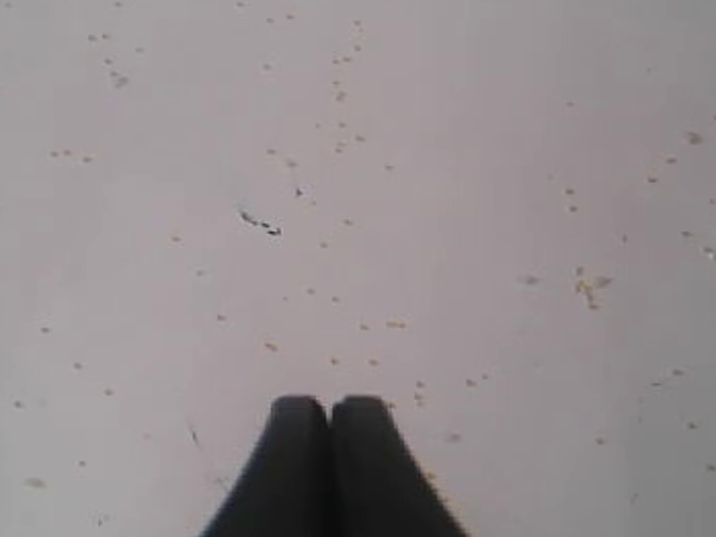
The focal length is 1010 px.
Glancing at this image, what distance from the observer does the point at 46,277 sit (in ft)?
1.090

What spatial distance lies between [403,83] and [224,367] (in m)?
0.115

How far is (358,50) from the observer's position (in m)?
0.353

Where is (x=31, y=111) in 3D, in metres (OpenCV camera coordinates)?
(-0.116, -0.056, 0.353)

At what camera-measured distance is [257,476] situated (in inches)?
3.80

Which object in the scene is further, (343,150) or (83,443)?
(343,150)

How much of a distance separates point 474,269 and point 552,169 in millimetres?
44

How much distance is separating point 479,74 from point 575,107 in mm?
34

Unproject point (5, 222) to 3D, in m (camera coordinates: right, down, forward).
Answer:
(-0.120, -0.016, 0.340)

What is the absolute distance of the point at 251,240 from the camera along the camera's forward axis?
33.2 cm

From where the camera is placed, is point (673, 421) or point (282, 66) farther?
point (282, 66)

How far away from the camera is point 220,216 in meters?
0.336

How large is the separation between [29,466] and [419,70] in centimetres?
18.2

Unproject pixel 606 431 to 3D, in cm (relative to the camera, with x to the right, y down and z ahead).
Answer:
(7.3, 4.8, 30.7)

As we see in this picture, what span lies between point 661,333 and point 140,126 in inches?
7.28

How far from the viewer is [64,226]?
1.108ft

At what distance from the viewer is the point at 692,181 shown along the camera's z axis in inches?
12.99

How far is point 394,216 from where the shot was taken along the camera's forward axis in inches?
13.09

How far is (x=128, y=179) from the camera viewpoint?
13.46 inches

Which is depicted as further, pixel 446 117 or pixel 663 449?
pixel 446 117
